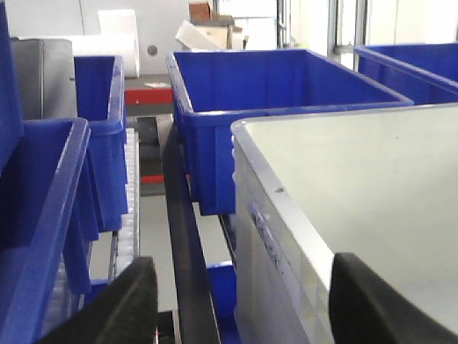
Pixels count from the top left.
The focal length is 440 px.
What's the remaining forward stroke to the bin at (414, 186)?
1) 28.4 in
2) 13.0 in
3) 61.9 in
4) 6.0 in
2) 13.0 in
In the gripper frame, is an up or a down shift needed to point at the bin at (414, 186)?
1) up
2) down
2) down
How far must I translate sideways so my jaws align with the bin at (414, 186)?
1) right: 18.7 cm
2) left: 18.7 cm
1) right: 18.7 cm
